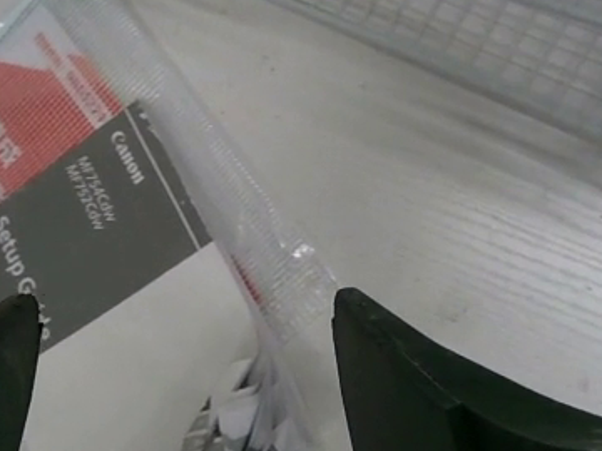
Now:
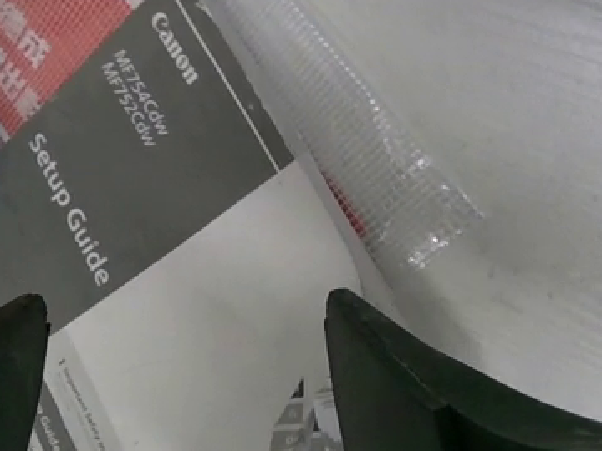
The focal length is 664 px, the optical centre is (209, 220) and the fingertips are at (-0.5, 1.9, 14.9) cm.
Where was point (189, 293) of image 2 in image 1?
[117, 346]
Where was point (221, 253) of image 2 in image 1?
[147, 313]
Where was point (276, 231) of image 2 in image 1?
[193, 296]
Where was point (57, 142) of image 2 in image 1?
[19, 224]
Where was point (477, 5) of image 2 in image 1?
[342, 147]
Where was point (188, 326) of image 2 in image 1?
[113, 374]
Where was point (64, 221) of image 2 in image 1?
[15, 288]
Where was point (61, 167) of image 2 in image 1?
[18, 244]
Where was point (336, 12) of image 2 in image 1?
[248, 144]
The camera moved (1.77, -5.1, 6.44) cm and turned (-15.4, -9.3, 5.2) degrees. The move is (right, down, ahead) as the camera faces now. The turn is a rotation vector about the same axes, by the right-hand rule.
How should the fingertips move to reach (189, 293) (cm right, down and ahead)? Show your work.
Match in image 1: (117, 346)
Lens distortion: small
Without the rotation = (117, 346) rotated by (15.4, 9.3, -5.2) degrees = (230, 168)
Disparity in y = 168 - 293 = -125 px
Pixels from centre = 168 - 220 = -52 px
Depth = (focal length * move down - pixels from centre * move ahead) / disparity = (664 * (-5.1) - (-52) * 6.44) / (-125) = (-3386.4 - (-334.88)) / (-125) = -3051.52 / (-125) = 24.4 cm
Right of the camera = (x - centre x) * depth / focal length = (189 - 209) * 24.4 / 664 = -0.7 cm
Down from the camera = (y - centre y) * depth / focal length = (293 - 220) * 24.4 / 664 = 2.7 cm
Offset = (right, down, depth) - fingertips = (-0.7, 2.7, 24.4) - (-0.5, 1.9, 14.9) = (-0.2, 0.8, 9.5) cm
Would closing now pinch that exact spot? no
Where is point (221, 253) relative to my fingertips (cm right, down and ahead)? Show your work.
Match in image 1: (147, 313)
Lens distortion: small
Without the rotation = (147, 313) rotated by (15.4, 9.3, -5.2) degrees = (256, 134)
Disparity in y = 134 - 253 = -119 px
Pixels from centre = 134 - 220 = -86 px
Depth = (focal length * move down - pixels from centre * move ahead) / disparity = (664 * (-5.1) - (-86) * 6.44) / (-119) = (-3386.4 - (-553.84)) / (-119) = -2832.56 / (-119) = 23.8 cm
Right of the camera = (x - centre x) * depth / focal length = (221 - 209) * 23.8 / 664 = 0.4 cm
Down from the camera = (y - centre y) * depth / focal length = (253 - 220) * 23.8 / 664 = 1.2 cm
Offset = (right, down, depth) - fingertips = (0.4, 1.2, 23.8) - (-0.5, 1.9, 14.9) = (0.9, -0.7, 8.9) cm
Would closing now pinch that exact spot? no
